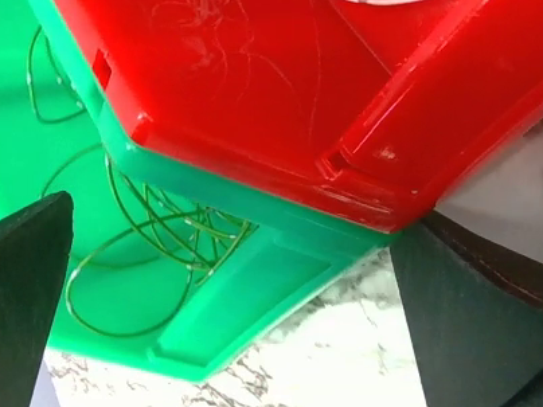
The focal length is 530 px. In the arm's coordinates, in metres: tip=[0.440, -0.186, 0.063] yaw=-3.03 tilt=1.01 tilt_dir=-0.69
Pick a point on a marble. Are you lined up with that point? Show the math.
Marble: at (327, 386)
Spot straight below the gripper: (325, 176)
Gap right in the image: about 0.000 m
Gap up in the image: about -0.083 m
Image right, in the arm's axes = (cos(yaw), sin(yaw)) = (cos(-3.03), sin(-3.03)) = (-0.994, -0.111)
Image up, in the arm's axes = (-sin(yaw), cos(yaw)) = (0.111, -0.994)
Move = gap right * image right + gap up * image up = 0.000 * (-0.994, -0.111) + (-0.083) * (0.111, -0.994) = (-0.009, 0.083) m
New position = tip + move = (0.440, -0.186) + (-0.009, 0.083) = (0.431, -0.103) m
Distance to move = sqrt((-0.009)^2 + 0.083^2) = 0.083 m
Lined up (within 0.02 m)? 0.083 >= 0.02, so no
